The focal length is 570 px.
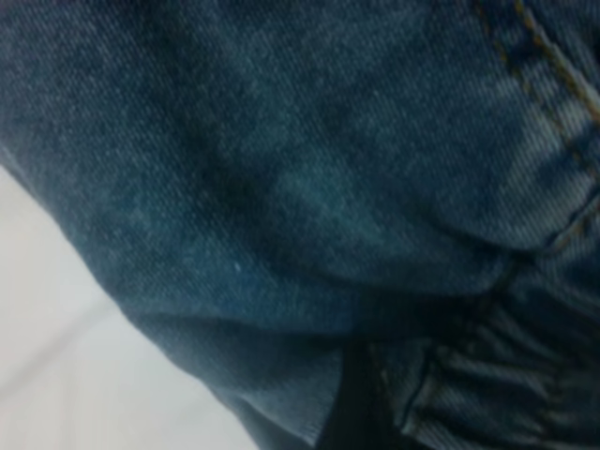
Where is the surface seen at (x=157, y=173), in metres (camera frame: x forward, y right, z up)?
(0.116, -0.028, 0.011)

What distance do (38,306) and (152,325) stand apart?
3.60 inches

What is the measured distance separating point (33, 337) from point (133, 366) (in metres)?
0.039

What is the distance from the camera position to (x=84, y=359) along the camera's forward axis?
0.200 meters

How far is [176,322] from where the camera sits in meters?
0.126

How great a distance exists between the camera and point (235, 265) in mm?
119

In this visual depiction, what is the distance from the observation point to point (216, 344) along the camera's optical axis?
12.6 centimetres

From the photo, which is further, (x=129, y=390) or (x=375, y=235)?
(x=129, y=390)

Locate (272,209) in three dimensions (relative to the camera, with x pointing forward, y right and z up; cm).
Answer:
(12.1, -0.5, 0.4)

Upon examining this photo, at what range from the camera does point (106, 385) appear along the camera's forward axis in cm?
20.1

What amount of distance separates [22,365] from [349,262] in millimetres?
145

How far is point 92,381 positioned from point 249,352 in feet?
0.329

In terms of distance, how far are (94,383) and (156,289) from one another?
10.0cm

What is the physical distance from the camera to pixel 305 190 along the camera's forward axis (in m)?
0.119

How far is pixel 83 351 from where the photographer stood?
199 mm

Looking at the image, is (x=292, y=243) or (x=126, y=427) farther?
(x=126, y=427)

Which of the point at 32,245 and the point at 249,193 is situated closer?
the point at 249,193

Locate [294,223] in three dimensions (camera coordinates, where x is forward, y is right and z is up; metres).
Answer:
(0.121, 0.000, 0.001)

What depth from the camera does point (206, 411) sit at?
0.637 ft

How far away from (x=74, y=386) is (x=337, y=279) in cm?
12.7

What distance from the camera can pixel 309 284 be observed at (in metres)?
0.123
